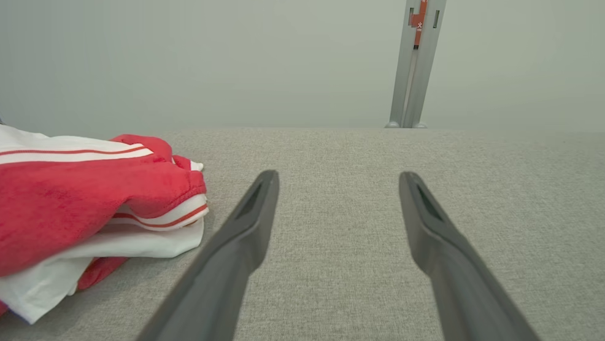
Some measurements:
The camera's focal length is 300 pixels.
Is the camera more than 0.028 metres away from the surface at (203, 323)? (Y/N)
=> Y.
